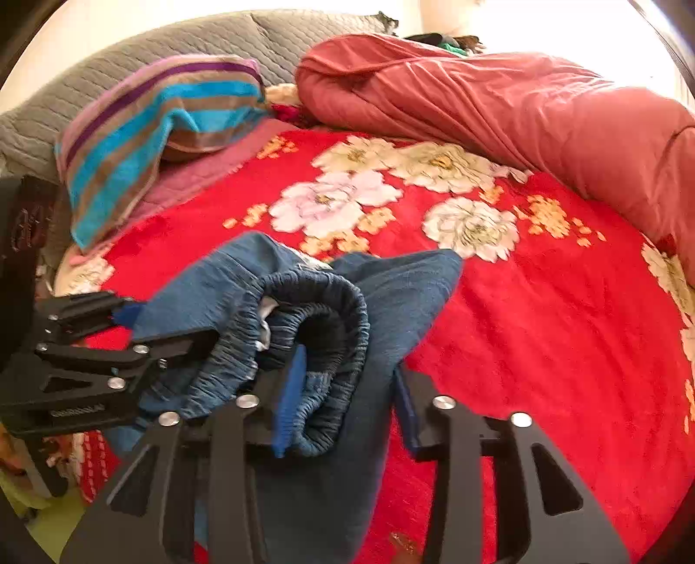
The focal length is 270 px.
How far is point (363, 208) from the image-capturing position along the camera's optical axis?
30.0 centimetres

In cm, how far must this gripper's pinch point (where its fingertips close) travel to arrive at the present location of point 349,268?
8.1

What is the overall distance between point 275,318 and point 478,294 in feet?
0.537

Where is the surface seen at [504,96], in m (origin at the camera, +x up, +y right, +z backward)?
(0.324, 0.272, -0.305)

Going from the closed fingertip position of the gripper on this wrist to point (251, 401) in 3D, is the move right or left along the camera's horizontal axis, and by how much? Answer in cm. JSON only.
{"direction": "left", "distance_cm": 3.0}

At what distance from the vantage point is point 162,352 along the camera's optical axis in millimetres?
102

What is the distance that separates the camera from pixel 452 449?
0.177 feet

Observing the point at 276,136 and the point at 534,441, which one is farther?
the point at 276,136

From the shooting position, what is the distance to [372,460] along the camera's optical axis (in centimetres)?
9.8

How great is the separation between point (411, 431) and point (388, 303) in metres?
0.091

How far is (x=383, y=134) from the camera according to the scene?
0.511 m

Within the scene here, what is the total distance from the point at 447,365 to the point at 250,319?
0.127 meters

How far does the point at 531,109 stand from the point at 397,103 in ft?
0.899

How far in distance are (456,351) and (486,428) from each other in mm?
111

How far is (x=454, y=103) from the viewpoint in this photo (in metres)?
0.356

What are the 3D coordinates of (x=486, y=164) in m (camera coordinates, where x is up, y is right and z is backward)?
(0.194, 0.225, -0.349)

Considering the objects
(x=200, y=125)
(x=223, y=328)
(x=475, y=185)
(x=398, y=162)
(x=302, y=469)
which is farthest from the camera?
(x=200, y=125)

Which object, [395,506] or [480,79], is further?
[480,79]

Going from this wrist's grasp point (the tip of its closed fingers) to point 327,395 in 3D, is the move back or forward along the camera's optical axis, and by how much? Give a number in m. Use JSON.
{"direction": "back", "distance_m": 0.018}

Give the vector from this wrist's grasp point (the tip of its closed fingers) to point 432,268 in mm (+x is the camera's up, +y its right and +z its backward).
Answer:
(47, 54, -32)

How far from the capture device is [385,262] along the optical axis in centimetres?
18.6

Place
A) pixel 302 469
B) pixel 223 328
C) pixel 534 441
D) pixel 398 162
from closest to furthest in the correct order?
pixel 534 441 → pixel 302 469 → pixel 223 328 → pixel 398 162

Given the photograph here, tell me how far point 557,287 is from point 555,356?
0.248ft

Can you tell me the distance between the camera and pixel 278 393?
0.077 metres

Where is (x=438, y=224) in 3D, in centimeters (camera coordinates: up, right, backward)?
(6.5, 9.8, -26.4)

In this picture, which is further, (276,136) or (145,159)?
(276,136)

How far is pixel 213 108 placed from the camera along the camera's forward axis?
45.1cm
